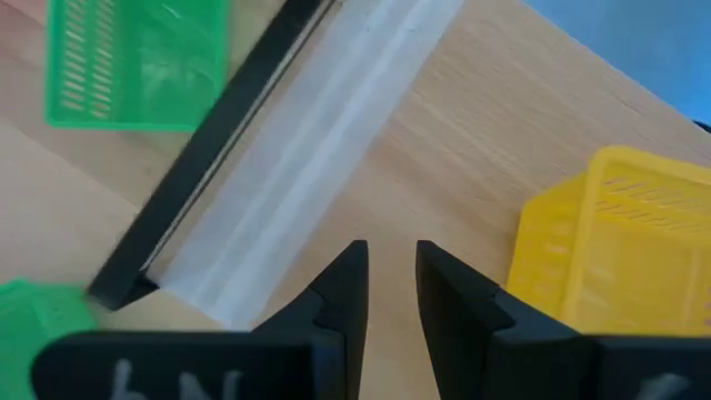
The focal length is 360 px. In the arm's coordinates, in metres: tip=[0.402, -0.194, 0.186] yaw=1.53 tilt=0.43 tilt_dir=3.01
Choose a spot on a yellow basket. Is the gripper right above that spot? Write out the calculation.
Yellow basket: at (607, 250)
Going straight down, the gripper lands at: (374, 248)
Gap right in the picture ~ 0.107 m
Gap up in the picture ~ -0.001 m
Picture right, in the arm's axes = (cos(yaw), sin(yaw)) = (cos(1.53), sin(1.53)) = (0.041, 0.999)
Picture up, in the arm's axes = (-sin(yaw), cos(yaw)) = (-0.999, 0.041)
Move = gap right * picture right + gap up * picture up = 0.107 * (0.041, 0.999) + (-0.001) * (-0.999, 0.041) = (0.005, 0.107) m
Target = tip + move = (0.402, -0.194) + (0.005, 0.107) = (0.407, -0.087) m
Length of the move = sqrt(0.005**2 + 0.107**2) = 0.107 m
Lined up (within 0.02 m)? 0.107 >= 0.02, so no
